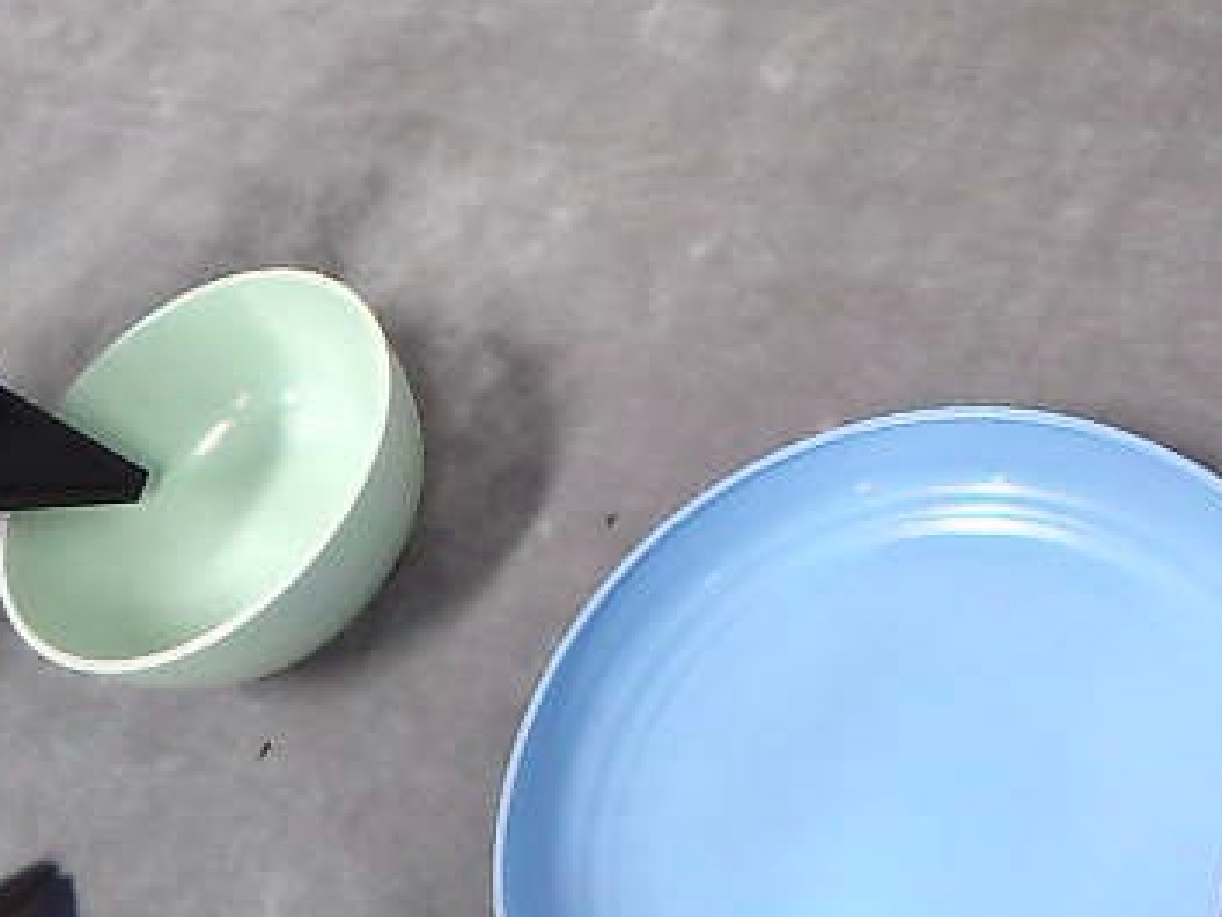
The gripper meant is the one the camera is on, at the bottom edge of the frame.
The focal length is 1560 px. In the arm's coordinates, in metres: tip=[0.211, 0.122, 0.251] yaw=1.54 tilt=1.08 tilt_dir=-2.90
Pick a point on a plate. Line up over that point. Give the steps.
Plate: at (952, 838)
Going straight down, the gripper lands: below the picture
Gap right in the picture ≈ -0.029 m
Gap up in the picture ≈ 0.107 m
Picture right, in the arm's axes = (cos(yaw), sin(yaw)) = (cos(1.54), sin(1.54)) = (0.031, 1.000)
Picture up, in the arm's axes = (-sin(yaw), cos(yaw)) = (-1.000, 0.031)
Move = gap right × picture right + gap up × picture up = -0.029 × (0.031, 1.000) + 0.107 × (-1.000, 0.031) = (-0.108, -0.026) m
Target = tip + move = (0.211, 0.122) + (-0.108, -0.026) = (0.103, 0.096) m
Distance to move = √((-0.108)² + (-0.026)²) = 0.111 m
Lined up before moving (within 0.02 m)? 0.111 ≥ 0.02, so no
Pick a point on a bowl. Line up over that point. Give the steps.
Bowl: at (258, 491)
Going straight down, the gripper lands: below the picture
Gap right in the picture ≈ -0.233 m
Gap up in the picture ≈ 0.259 m
Picture right, in the arm's axes = (cos(yaw), sin(yaw)) = (cos(1.54), sin(1.54)) = (0.031, 1.000)
Picture up, in the arm's axes = (-sin(yaw), cos(yaw)) = (-1.000, 0.031)
Move = gap right × picture right + gap up × picture up = -0.233 × (0.031, 1.000) + 0.259 × (-1.000, 0.031) = (-0.266, -0.225) m
Target = tip + move = (0.211, 0.122) + (-0.266, -0.225) = (-0.055, -0.103) m
Distance to move = √((-0.266)² + (-0.225)²) = 0.348 m
Lined up before moving (within 0.02 m)? 0.348 ≥ 0.02, so no
